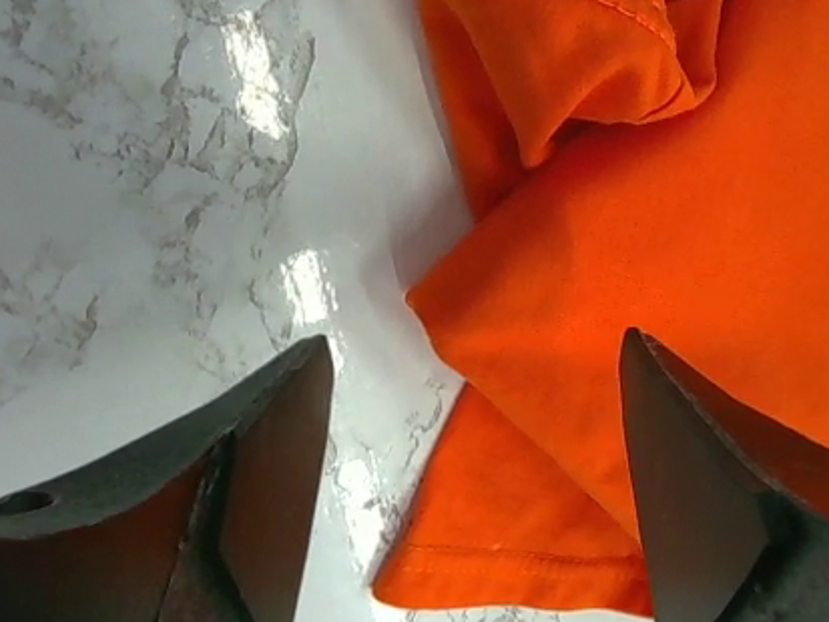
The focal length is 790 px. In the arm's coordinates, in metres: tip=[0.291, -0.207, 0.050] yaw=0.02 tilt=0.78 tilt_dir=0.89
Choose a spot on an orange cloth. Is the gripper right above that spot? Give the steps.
Orange cloth: at (757, 25)
Going straight down, the gripper lands at: (379, 293)
Gap right in the image ≈ 0.080 m
Gap up in the image ≈ 0.058 m
Image right, in the arm's axes = (cos(yaw), sin(yaw)) = (cos(0.02), sin(0.02)) = (1.000, 0.020)
Image up, in the arm's axes = (-sin(yaw), cos(yaw)) = (-0.020, 1.000)
Move = gap right * image right + gap up * image up = 0.080 * (1.000, 0.020) + 0.058 * (-0.020, 1.000) = (0.079, 0.060) m
New position = tip + move = (0.291, -0.207) + (0.079, 0.060) = (0.370, -0.147) m
Distance to move = sqrt(0.079^2 + 0.060^2) = 0.099 m
Lined up (within 0.02 m)? 0.099 >= 0.02, so no
